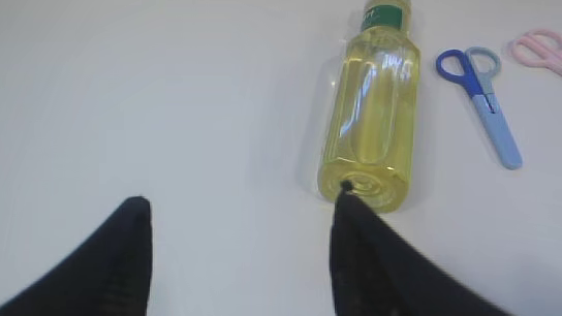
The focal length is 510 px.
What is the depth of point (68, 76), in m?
0.482
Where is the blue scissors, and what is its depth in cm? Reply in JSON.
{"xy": [475, 82], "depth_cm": 43.8}
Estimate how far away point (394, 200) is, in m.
0.361
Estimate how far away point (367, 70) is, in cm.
38.7
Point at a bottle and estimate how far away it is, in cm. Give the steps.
Pixel: (368, 152)
Edge pixels: (338, 88), (414, 105)
Size in pixels = √((414 − 338)² + (105 − 88)²) = 78 px
Physical size ≈ 5.6 cm
Distance = focal length × physical size / size in pixels = 510 × 5.6 / 78 = 36.6 cm
